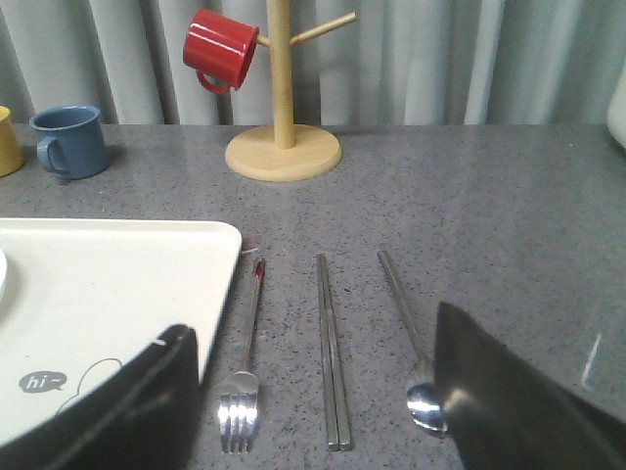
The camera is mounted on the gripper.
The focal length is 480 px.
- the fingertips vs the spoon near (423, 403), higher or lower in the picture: higher
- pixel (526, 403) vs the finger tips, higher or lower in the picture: lower
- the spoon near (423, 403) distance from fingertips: 0.23 meters
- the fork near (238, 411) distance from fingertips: 0.21 meters
